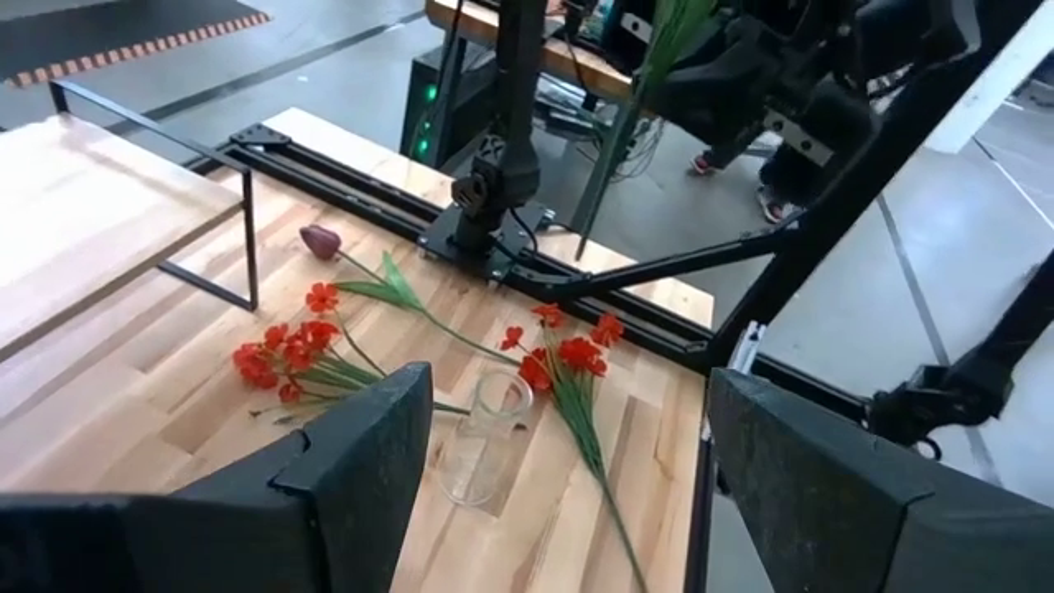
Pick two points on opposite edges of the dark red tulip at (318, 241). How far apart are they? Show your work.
True span ≈ 5.0 cm
Opposite edges: (300, 232), (338, 251)
Apparent span = sqrt((338 - 300)^2 + (251 - 232)^2) = 42 px
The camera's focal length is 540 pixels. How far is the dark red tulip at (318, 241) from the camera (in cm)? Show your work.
Distance from the camera = focal length * true span / apparent span = 540 * 5.0 / 42 = 64.3 cm
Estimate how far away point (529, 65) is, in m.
0.580
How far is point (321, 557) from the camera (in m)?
0.067
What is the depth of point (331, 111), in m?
2.552
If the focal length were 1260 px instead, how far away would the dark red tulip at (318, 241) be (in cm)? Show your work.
Distance from the camera = focal length * true span / apparent span = 1260 * 5.0 / 42 = 150.0 cm
